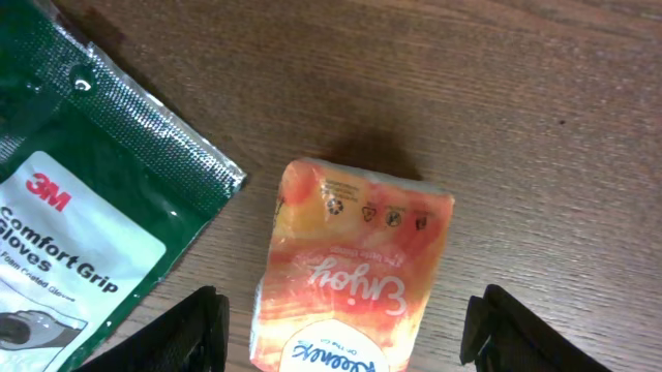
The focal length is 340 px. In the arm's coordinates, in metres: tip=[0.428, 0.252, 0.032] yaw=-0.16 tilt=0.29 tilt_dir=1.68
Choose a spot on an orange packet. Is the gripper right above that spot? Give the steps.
Orange packet: pixel (362, 220)
Spot straight below the gripper: (329, 297)
Gap right in the picture: about 0.009 m
Gap up in the picture: about 0.024 m
Picture right, in the arm's axes = (cos(yaw), sin(yaw)) = (cos(-0.16), sin(-0.16)) = (0.987, -0.159)
Picture up, in the arm's axes = (-sin(yaw), cos(yaw)) = (0.159, 0.987)
Move = gap right * picture right + gap up * picture up = 0.009 * (0.987, -0.159) + 0.024 * (0.159, 0.987) = (0.013, 0.022) m
Target = tip + move = (0.428, 0.252) + (0.013, 0.022) = (0.441, 0.274) m
Length of the move = sqrt(0.013^2 + 0.022^2) = 0.026 m
Lined up (within 0.02 m)? 0.026 >= 0.02, so no
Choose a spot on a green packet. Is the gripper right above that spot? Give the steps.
Green packet: pixel (118, 182)
Spot straight below the gripper: (329, 297)
Gap right in the picture: about -0.083 m
Gap up in the picture: about 0.030 m
Picture right, in the arm's axes = (cos(yaw), sin(yaw)) = (cos(-0.16), sin(-0.16)) = (0.987, -0.159)
Picture up, in the arm's axes = (-sin(yaw), cos(yaw)) = (0.159, 0.987)
Move = gap right * picture right + gap up * picture up = -0.083 * (0.987, -0.159) + 0.030 * (0.159, 0.987) = (-0.077, 0.043) m
Target = tip + move = (0.428, 0.252) + (-0.077, 0.043) = (0.351, 0.295) m
Length of the move = sqrt((-0.077)^2 + 0.043^2) = 0.088 m
Lined up (within 0.02 m)? 0.088 >= 0.02, so no
